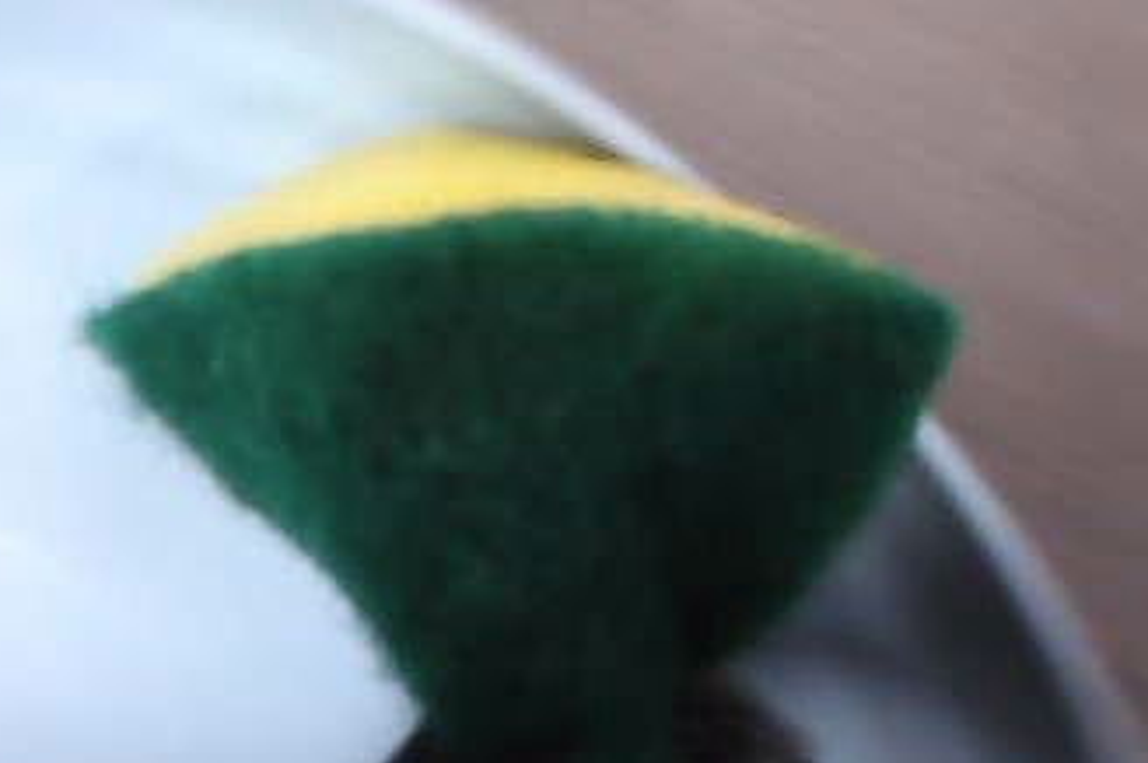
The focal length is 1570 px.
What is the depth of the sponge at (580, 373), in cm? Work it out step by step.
Physical span ≈ 3.8 cm
Edges: (336, 582), (765, 217)
Span in pixels = √((765 - 336)² + (582 - 217)²) = 563 px
Distance from the camera = focal length × physical span / span in pixels = 1570 × 3.8 / 563 = 10.6 cm
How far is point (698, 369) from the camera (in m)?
0.10
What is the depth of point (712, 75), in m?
0.31
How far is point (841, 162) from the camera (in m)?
0.30
